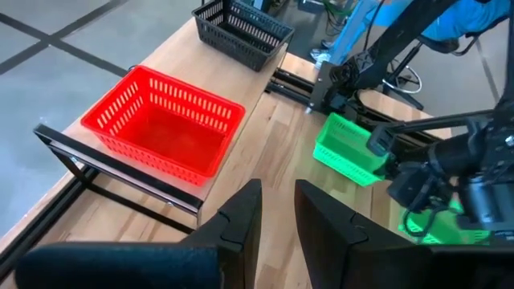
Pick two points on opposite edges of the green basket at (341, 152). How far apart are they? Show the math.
Actual span ≈ 11.4 cm
Edge pixels: (340, 172), (366, 130)
Apparent span = √((366 − 340)² + (172 − 130)²) = 49 px
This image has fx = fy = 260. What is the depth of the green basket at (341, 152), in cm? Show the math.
Depth = focal length × actual span ÷ apparent span = 260 × 11.4 ÷ 49 = 60.5 cm
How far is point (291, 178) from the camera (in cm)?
54.3
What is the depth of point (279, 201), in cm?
50.5
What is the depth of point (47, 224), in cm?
37.8
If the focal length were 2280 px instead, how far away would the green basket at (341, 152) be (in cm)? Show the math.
Depth = focal length × actual span ÷ apparent span = 2280 × 11.4 ÷ 49 = 530.4 cm
